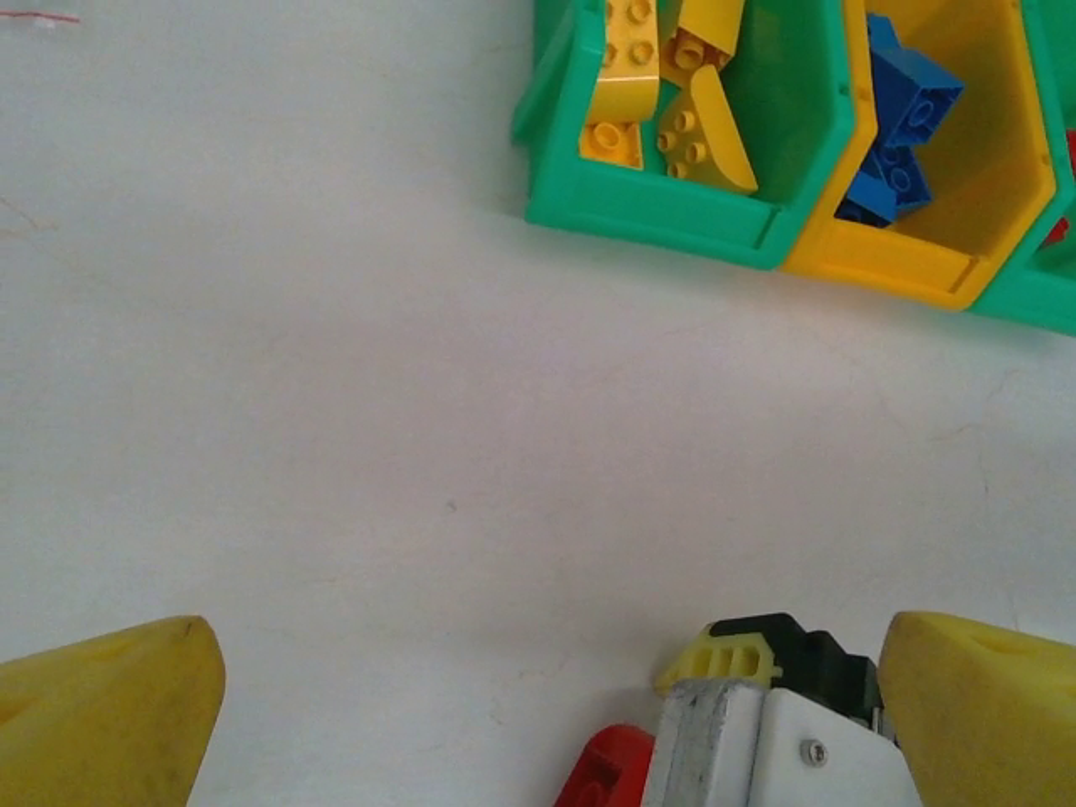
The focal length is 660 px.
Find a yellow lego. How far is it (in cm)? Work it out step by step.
Position in the image: (700, 143)
Endpoints: (662, 153), (735, 127)
Apparent size = sqrt((735 - 662)^2 + (153 - 127)^2) = 77 px
True size: about 3.5 cm
Distance = focal length * true size / apparent size = 660 * 3.5 / 77 = 30.0 cm
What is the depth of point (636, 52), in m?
0.274
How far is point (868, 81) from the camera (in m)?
0.268
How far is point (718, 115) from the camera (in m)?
0.297
